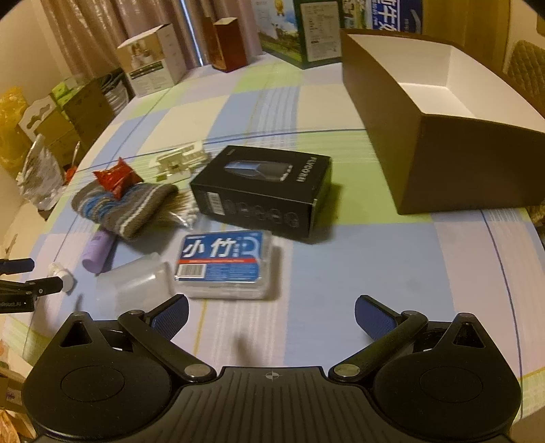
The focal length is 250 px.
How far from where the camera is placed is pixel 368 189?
26.6 cm

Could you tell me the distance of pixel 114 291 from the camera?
20.9 cm

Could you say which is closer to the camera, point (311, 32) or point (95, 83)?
point (311, 32)

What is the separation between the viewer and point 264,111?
40.2 centimetres

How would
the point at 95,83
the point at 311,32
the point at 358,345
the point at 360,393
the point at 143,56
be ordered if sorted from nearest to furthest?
the point at 360,393 < the point at 358,345 < the point at 311,32 < the point at 143,56 < the point at 95,83

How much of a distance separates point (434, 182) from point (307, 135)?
19.8cm

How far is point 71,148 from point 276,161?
1233 millimetres

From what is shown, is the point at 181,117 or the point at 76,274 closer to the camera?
the point at 76,274

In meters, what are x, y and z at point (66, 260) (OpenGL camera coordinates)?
(-0.302, -0.036, -0.288)

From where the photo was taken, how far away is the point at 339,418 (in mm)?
41

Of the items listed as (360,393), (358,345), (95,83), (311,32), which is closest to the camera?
(360,393)

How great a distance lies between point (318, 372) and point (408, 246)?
0.200 m

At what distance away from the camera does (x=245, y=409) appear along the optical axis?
0.146 ft

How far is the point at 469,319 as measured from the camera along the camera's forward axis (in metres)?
0.069

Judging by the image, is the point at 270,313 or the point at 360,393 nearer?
the point at 360,393

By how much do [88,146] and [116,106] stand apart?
429 millimetres

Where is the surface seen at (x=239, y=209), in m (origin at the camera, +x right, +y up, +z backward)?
(-0.029, 0.025, -0.240)

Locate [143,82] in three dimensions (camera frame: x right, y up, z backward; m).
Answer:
(-0.357, 0.432, -0.559)

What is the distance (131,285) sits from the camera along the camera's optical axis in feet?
0.699

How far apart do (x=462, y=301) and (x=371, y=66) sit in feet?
0.865

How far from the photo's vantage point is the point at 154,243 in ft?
0.897

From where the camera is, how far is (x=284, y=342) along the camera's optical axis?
0.621 feet

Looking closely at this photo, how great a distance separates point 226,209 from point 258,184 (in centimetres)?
4.4
